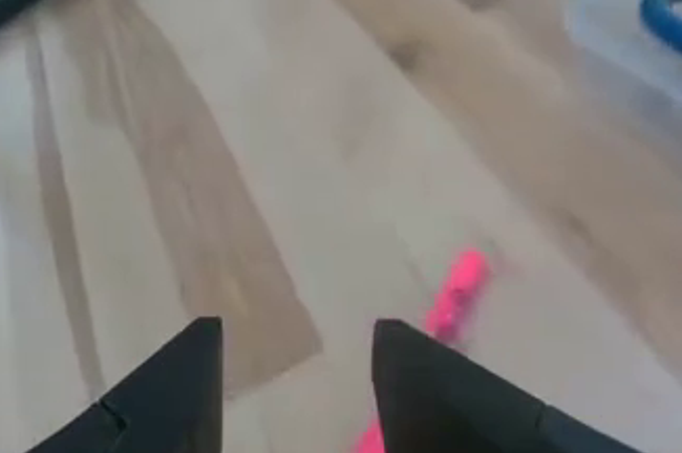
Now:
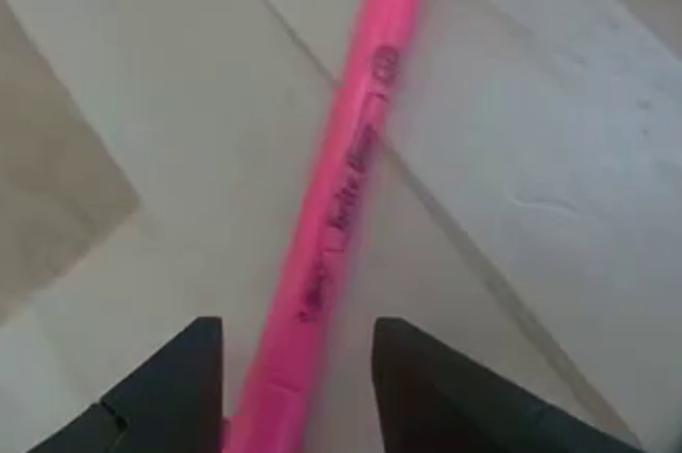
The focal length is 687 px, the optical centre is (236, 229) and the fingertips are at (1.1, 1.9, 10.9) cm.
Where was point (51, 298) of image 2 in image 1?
[263, 394]
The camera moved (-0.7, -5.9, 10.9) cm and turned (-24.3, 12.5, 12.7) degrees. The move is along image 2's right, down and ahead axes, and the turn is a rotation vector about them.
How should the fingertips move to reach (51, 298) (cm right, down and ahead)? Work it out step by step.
Same point in image 1: (263, 394)
Lens distortion: small
Corrected for the turn = (263, 394) rotated by (24.3, -12.5, -12.7) degrees = (114, 106)
Shift in y = 106 − 298 = -192 px
Pixels from centre = 106 − 229 = -123 px
Depth = (focal length × move down − pixels from centre × move ahead) ÷ shift = (687 × (-5.9) − (-123) × 10.9) ÷ (-192) = (-4053.3 − (-1340.7)) ÷ (-192) = -2712.6 ÷ (-192) = 14.1 cm
Right of the camera = (x − centre x) × depth ÷ focal length = (51 − 236) × 14.1 ÷ 687 = -3.8 cm
Down from the camera = (y − centre y) × depth ÷ focal length = (298 − 229) × 14.1 ÷ 687 = 1.4 cm
Offset = (right, down, depth) − fingertips = (-3.8, 1.4, 14.1) − (1.1, 1.9, 10.9) = (-4.9, -0.5, 3.2) cm
Is that point where the fingertips would close? no
